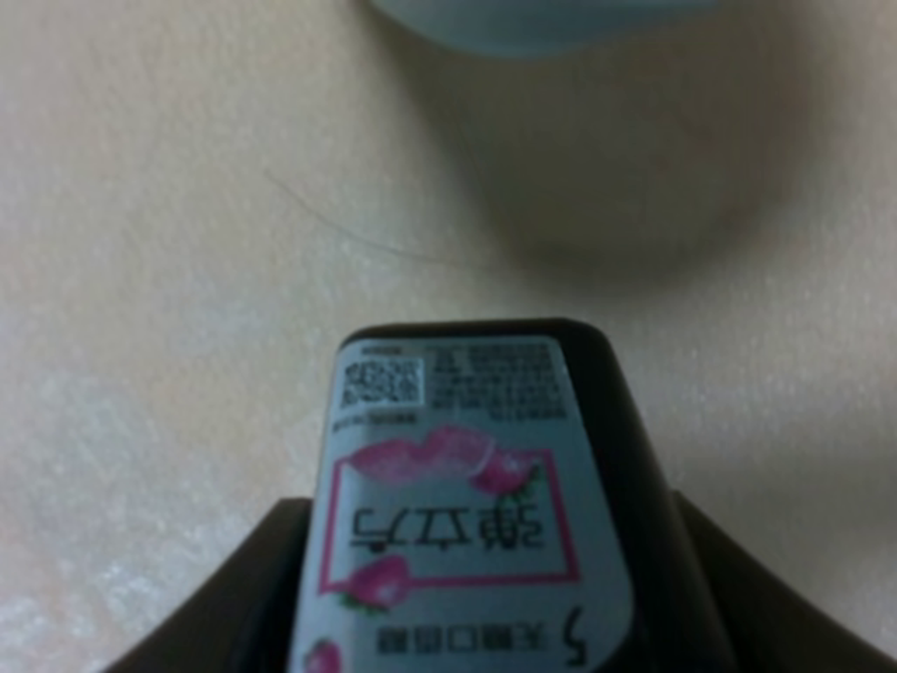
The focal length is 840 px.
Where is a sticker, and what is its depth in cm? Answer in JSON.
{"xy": [463, 553], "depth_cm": 8.1}
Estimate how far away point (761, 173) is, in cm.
14.8
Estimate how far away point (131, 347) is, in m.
0.154
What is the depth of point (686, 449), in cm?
16.1
